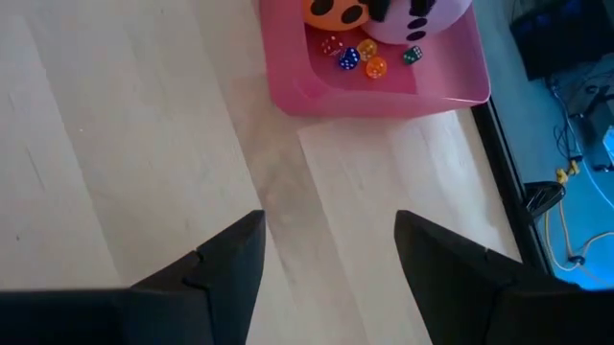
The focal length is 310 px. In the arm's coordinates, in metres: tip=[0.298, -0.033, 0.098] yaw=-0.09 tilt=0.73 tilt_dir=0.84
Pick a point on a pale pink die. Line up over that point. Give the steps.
Pale pink die: pixel (427, 14)
Spot straight below the gripper: (240, 230)
Error right in the image ≈ 0.129 m
Error up in the image ≈ 0.172 m
Image right, in the arm's axes = (cos(yaw), sin(yaw)) = (cos(-0.09), sin(-0.09)) = (0.996, -0.090)
Image up, in the arm's axes = (-sin(yaw), cos(yaw)) = (0.090, 0.996)
Move = error right × image right + error up × image up = 0.129 × (0.996, -0.090) + 0.172 × (0.090, 0.996) = (0.144, 0.160) m
Goal = tip + move = (0.298, -0.033) + (0.144, 0.160) = (0.442, 0.127) m
Length of the move = √(0.144² + 0.160²) = 0.215 m
Lined up to begin with (within 0.02 m)? 0.215 ≥ 0.02, so no
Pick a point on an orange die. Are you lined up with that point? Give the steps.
Orange die: pixel (375, 67)
Spot straight below the gripper: (240, 230)
Error right in the image ≈ 0.118 m
Error up in the image ≈ 0.149 m
Image right, in the arm's axes = (cos(yaw), sin(yaw)) = (cos(-0.09), sin(-0.09)) = (0.996, -0.090)
Image up, in the arm's axes = (-sin(yaw), cos(yaw)) = (0.090, 0.996)
Move = error right × image right + error up × image up = 0.118 × (0.996, -0.090) + 0.149 × (0.090, 0.996) = (0.131, 0.138) m
Goal = tip + move = (0.298, -0.033) + (0.131, 0.138) = (0.429, 0.105) m
Length of the move = √(0.131² + 0.138²) = 0.190 m
Lined up (within 0.02 m)? 0.190 ≥ 0.02, so no
